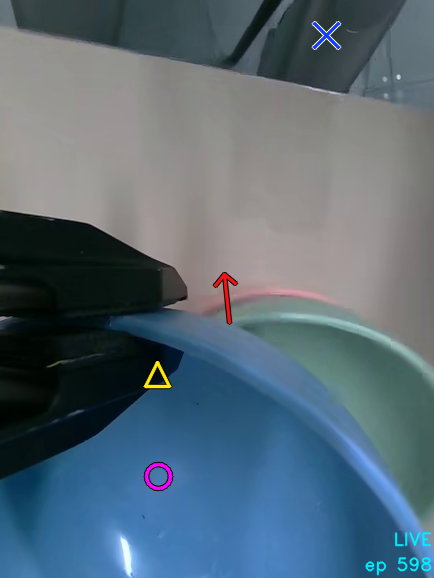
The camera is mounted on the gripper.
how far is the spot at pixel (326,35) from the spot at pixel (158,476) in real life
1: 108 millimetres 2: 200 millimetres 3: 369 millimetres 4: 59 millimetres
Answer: 3
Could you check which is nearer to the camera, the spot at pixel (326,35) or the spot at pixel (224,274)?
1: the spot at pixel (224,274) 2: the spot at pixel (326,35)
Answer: 1
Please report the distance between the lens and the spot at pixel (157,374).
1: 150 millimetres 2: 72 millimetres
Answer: 2
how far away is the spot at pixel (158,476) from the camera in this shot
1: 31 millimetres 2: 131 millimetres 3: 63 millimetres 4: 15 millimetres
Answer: 2
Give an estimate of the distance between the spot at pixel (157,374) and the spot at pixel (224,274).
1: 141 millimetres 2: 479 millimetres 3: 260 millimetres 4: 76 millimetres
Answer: 1
